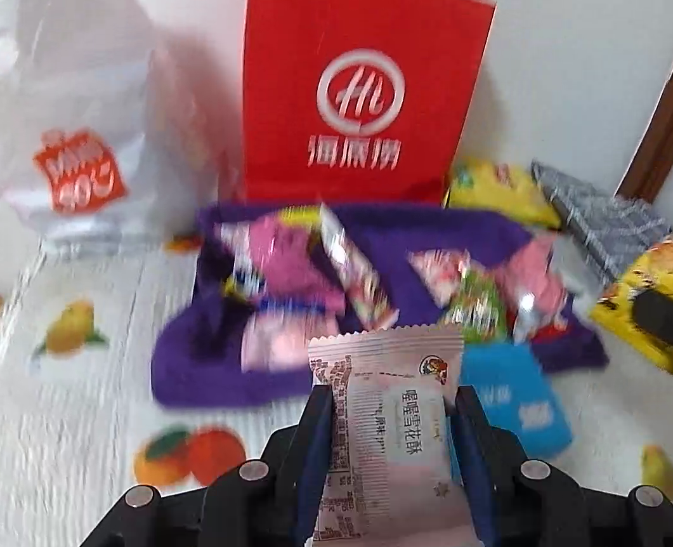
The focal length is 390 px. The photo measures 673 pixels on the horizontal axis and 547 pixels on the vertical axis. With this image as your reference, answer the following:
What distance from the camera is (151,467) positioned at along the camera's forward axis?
0.724 ft

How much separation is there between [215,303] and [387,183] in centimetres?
22.8

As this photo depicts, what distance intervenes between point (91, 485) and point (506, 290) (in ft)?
1.152

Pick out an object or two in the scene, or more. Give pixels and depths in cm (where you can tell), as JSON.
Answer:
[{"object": "pale pink packet", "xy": [387, 441], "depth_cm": 10.1}, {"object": "purple cloth", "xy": [222, 365], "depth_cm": 24.9}, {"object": "blue packet", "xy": [527, 403], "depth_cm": 21.0}, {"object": "white plastic bag", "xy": [70, 111]}, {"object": "fruit-print sheet", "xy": [83, 365], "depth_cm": 27.5}, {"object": "red paper bag", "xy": [368, 79], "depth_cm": 33.9}]

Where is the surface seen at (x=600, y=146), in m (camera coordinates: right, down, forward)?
(0.449, -0.233, 0.542)

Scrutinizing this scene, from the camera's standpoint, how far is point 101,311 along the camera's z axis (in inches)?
12.58

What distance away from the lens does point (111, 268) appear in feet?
1.191

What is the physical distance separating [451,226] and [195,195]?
282 mm

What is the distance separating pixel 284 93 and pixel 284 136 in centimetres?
4.6

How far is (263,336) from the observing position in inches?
10.45

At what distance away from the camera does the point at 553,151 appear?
0.546 meters

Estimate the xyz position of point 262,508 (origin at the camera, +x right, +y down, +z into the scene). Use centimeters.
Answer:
(-1.7, 4.7, 6.9)

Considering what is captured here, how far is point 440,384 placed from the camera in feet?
0.363

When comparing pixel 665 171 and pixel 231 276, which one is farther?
pixel 665 171

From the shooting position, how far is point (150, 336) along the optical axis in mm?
304

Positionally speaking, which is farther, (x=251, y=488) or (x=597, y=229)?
(x=597, y=229)

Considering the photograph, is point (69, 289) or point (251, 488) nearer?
point (251, 488)

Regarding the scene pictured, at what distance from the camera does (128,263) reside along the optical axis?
0.370 m
